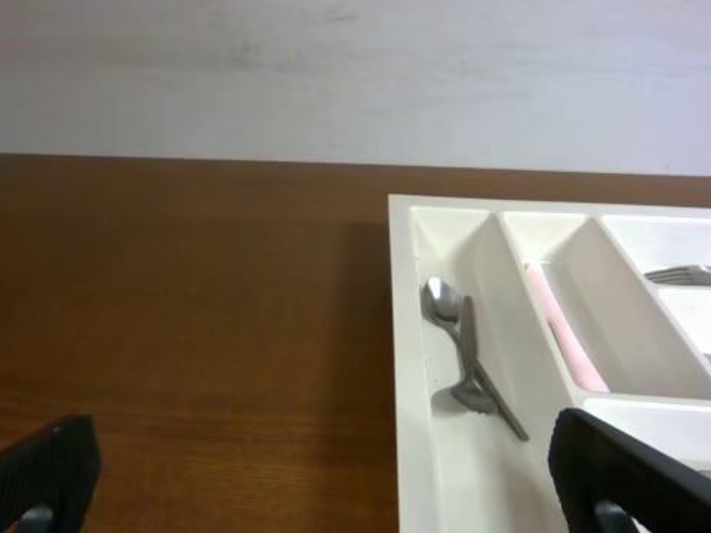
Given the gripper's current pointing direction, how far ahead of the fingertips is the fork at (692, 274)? 29.0 cm
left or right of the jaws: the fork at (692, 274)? right
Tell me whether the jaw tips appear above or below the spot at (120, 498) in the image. above
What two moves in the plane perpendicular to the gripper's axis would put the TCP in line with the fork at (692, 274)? 30.8 cm right and 11.1 cm down
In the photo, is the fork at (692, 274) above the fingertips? yes
